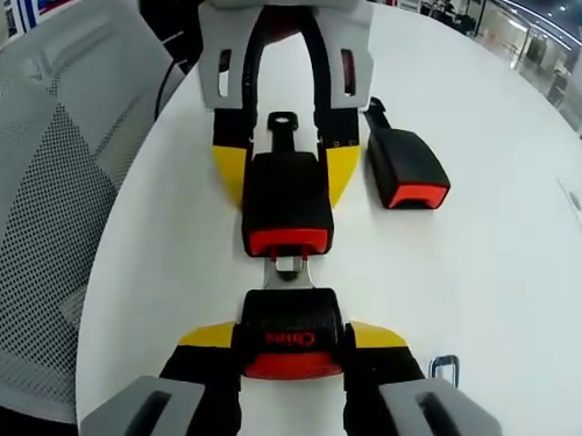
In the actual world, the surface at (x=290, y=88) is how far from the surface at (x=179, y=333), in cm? ~28.9cm
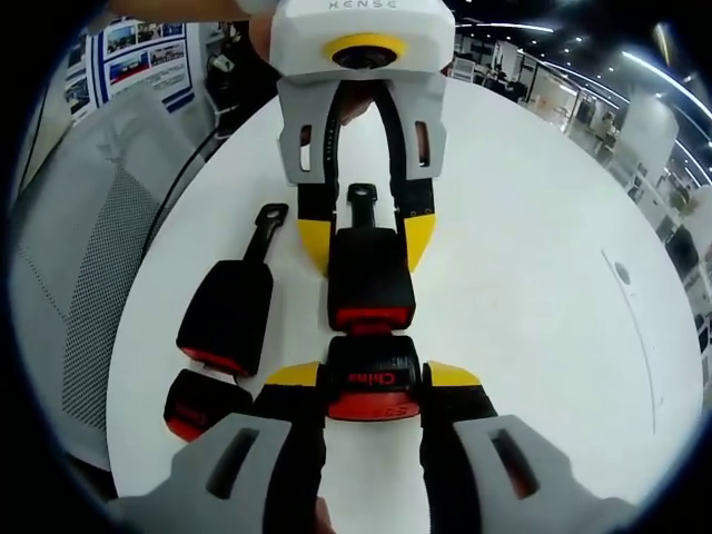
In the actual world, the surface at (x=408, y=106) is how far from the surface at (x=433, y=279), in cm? ~12.7cm
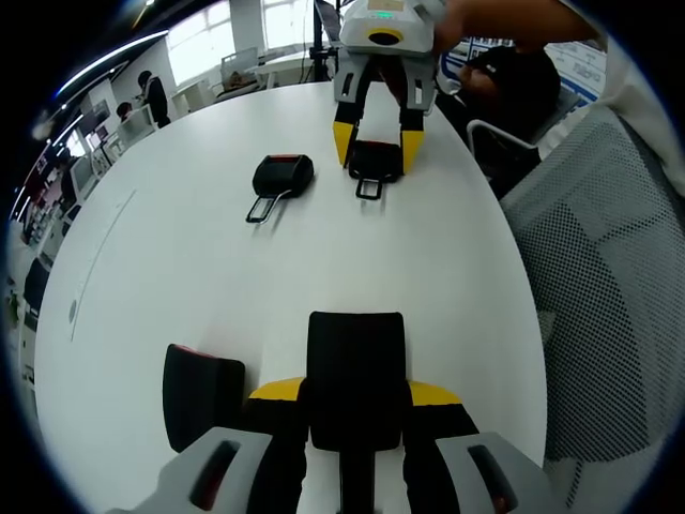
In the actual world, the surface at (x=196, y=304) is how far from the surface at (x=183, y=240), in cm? ~8.3cm
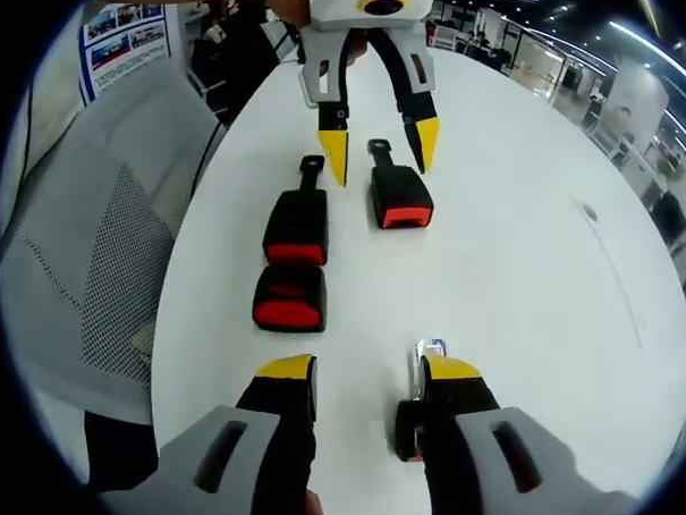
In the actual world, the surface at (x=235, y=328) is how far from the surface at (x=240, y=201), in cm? ~14.4cm
